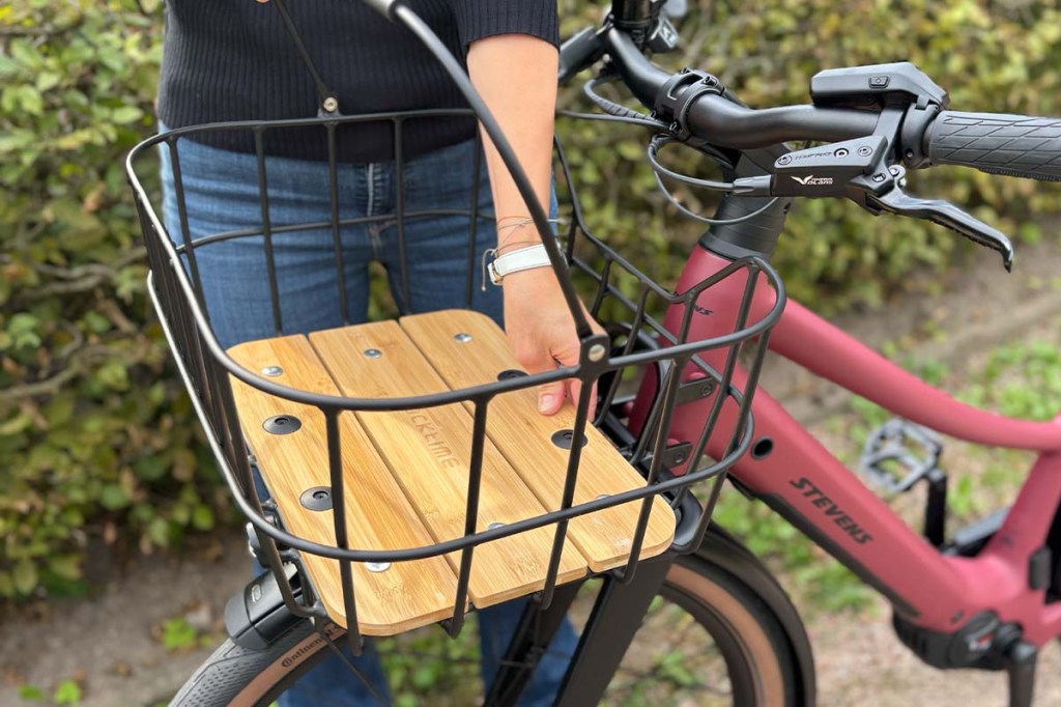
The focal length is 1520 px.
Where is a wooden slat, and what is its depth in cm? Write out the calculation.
Pixel: (363, 497)
Opposite edges: (249, 344), (416, 626)
Size in pixels = √((416 − 249)² + (626 − 344)²) = 328 px
Physical size ≈ 17.9 cm
Distance from the camera = focal length × physical size / size in pixels = 1520 × 17.9 / 328 = 83.0 cm
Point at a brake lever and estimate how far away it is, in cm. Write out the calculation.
Pixel: (866, 188)
Opposite edges: (735, 179), (1012, 246)
Size in pixels = √((1012 − 735)² + (246 − 179)²) = 285 px
Physical size ≈ 15.0 cm
Distance from the camera = focal length × physical size / size in pixels = 1520 × 15.0 / 285 = 80.0 cm
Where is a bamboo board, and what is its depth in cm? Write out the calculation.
Pixel: (433, 467)
Opposite edges: (232, 380), (659, 553)
Size in pixels = √((659 − 232)² + (553 − 380)²) = 461 px
Physical size ≈ 26.2 cm
Distance from the camera = focal length × physical size / size in pixels = 1520 × 26.2 / 461 = 86.4 cm
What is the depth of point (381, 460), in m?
0.869
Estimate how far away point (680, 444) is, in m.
0.968
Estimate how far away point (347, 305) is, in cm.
111.0
